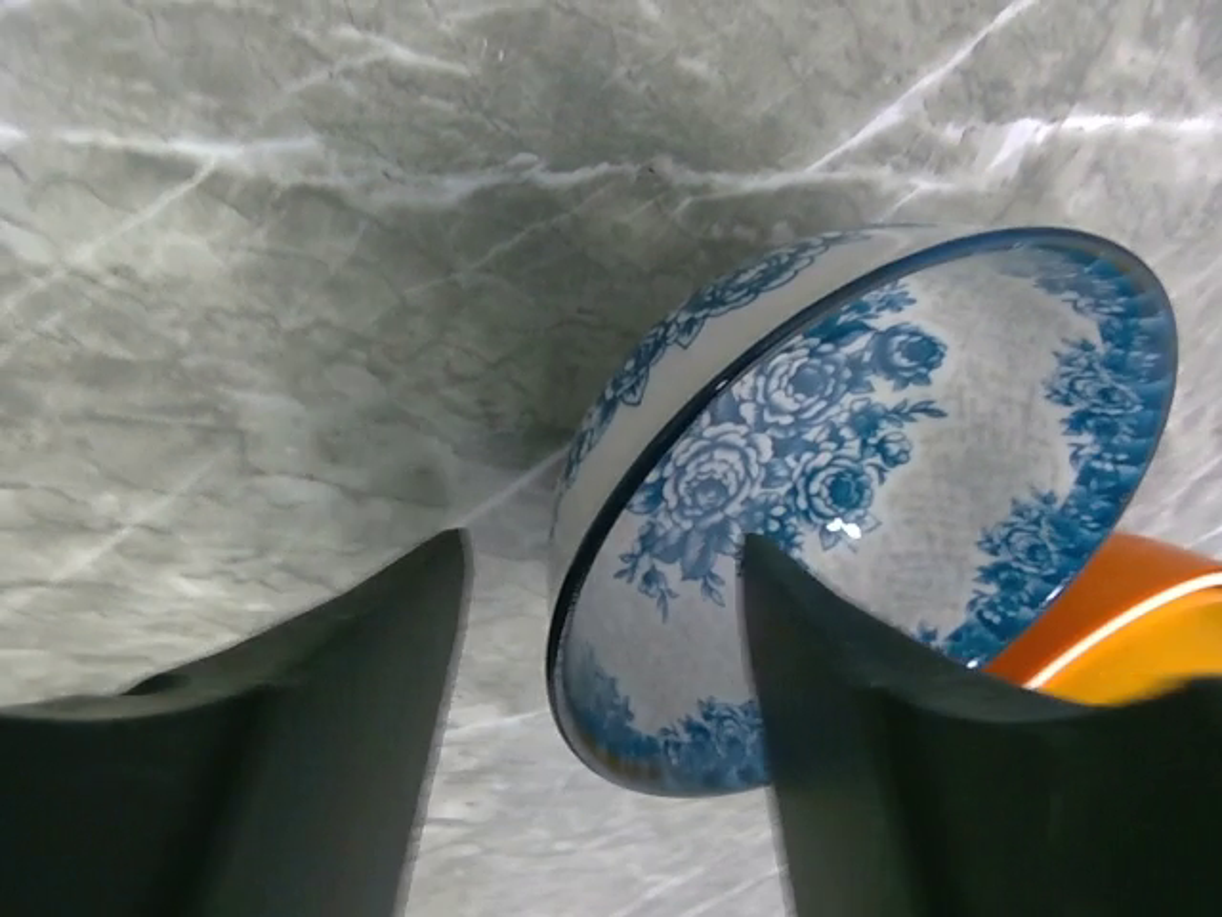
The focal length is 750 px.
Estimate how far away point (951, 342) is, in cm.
15.0
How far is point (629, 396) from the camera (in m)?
0.102
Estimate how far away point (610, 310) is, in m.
0.143
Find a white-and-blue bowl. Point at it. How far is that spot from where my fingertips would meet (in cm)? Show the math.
Where the fingertips would meet: pixel (598, 547), depth ≈ 14.9 cm
White-and-blue bowl: pixel (927, 405), depth ≈ 16.4 cm
Forward = object depth − fingertip depth = 16.4 − 14.9 = 1.5 cm
Right of the fingertips ≈ 7.1 cm
Down from the fingertips ≈ -2.9 cm
Distance = √(forward² + right² + down²) = √(1.5² + 7.1² + (-2.9)²) = 7.8 cm
